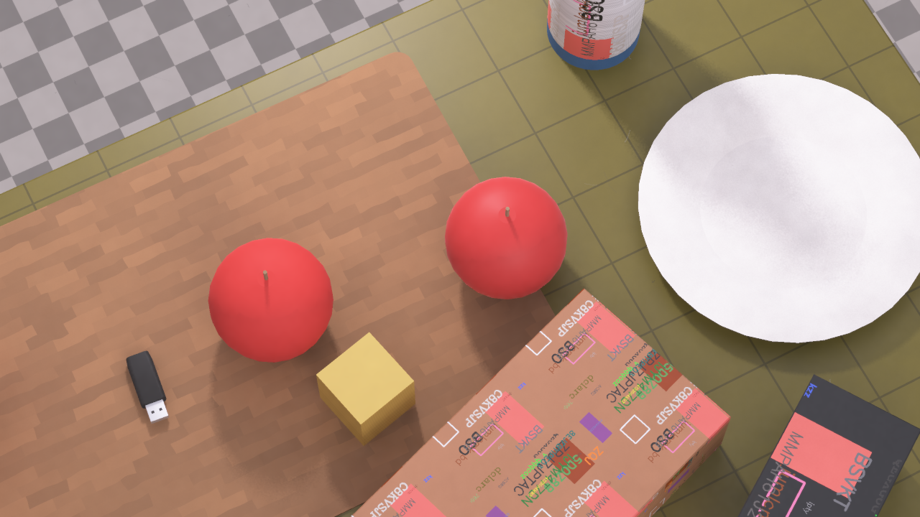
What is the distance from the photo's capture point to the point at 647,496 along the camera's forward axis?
132.2 centimetres

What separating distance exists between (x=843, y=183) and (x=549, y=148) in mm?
199

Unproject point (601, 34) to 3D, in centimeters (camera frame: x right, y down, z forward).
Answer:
(9.5, -15.0, 145.2)

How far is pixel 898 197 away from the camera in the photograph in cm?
144.9

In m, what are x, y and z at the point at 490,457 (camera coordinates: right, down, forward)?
(0.019, 0.122, 1.332)

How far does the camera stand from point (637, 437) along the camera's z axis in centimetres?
133.7

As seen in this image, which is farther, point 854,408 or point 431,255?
point 431,255

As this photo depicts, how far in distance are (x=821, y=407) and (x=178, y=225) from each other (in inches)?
17.40

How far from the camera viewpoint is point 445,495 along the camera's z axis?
1.322 meters

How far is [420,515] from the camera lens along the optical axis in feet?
4.321

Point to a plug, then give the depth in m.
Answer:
(147, 385), 1.398 m

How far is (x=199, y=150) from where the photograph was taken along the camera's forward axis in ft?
4.834

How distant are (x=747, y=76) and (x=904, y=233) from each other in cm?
15.6

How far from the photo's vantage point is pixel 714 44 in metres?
1.506

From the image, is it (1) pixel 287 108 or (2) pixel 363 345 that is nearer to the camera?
(2) pixel 363 345

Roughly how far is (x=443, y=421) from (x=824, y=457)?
0.246 m

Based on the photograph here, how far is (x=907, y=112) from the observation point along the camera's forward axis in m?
1.486
